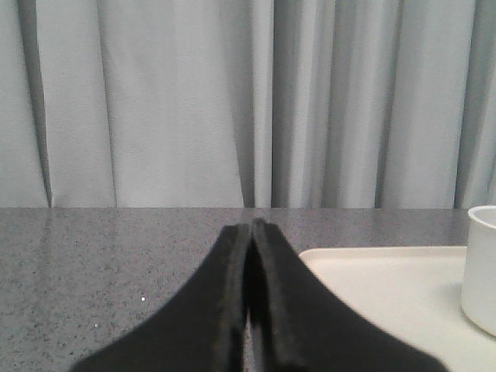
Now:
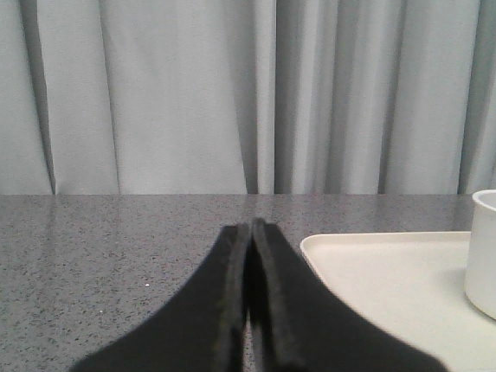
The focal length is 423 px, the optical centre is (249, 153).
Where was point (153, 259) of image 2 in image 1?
[149, 272]
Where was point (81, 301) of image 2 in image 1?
[76, 315]
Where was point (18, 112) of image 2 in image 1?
[16, 125]
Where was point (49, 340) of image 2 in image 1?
[44, 354]
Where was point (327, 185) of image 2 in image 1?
[324, 199]
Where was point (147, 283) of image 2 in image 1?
[143, 297]
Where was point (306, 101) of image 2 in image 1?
[303, 115]
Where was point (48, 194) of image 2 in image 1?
[45, 207]
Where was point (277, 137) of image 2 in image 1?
[274, 150]
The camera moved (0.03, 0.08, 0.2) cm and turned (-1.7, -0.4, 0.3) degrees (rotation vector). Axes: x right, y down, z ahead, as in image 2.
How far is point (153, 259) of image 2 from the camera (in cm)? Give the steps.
Match in image 1: (149, 272)
Lens distortion: small
Corrected for the turn = (149, 272) rotated by (1.7, 0.4, -0.3) degrees = (153, 259)
Disparity in x = 153 - 153 = 0 px, too small to triangulate
Depth by eye: about 42.2 cm
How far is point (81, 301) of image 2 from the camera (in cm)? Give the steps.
Match in image 1: (76, 315)
Lens distortion: small
Corrected for the turn = (76, 315) rotated by (1.7, 0.4, -0.3) degrees = (82, 301)
Disparity in x = 82 - 81 = 1 px, too small to triangulate
Depth by eye: about 34.1 cm
